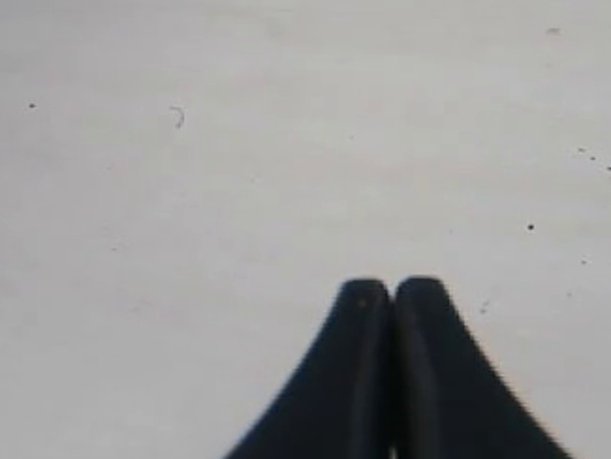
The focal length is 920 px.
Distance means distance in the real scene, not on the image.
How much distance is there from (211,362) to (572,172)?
17.6cm

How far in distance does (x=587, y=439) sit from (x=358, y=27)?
0.275 meters

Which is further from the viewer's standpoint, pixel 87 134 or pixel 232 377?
pixel 87 134

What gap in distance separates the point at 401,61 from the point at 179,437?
0.238m

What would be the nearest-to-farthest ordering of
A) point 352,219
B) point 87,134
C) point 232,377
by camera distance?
point 232,377 < point 352,219 < point 87,134

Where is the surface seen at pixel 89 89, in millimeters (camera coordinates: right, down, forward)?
(-108, -71, 470)

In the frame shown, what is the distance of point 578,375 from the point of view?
320 mm

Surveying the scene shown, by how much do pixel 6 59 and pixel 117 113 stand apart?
0.086 metres

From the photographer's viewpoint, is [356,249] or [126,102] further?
[126,102]

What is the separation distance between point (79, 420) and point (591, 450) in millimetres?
165

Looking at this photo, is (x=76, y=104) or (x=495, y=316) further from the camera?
(x=76, y=104)

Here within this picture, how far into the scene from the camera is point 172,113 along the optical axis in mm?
451

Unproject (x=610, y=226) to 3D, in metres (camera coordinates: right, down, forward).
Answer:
(0.124, -0.001, 0.372)

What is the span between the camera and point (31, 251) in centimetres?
38.5

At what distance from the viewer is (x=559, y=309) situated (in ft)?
1.121

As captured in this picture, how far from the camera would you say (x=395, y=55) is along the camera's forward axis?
0.479m

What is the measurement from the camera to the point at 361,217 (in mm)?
386

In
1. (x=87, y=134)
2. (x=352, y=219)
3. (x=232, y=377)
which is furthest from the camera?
(x=87, y=134)

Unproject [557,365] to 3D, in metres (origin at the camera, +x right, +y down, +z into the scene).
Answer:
(0.087, 0.047, 0.323)

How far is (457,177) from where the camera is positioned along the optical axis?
40.1 cm

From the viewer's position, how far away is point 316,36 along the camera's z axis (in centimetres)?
49.8

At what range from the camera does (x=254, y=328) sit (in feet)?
1.133

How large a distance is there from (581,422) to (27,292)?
0.207 meters
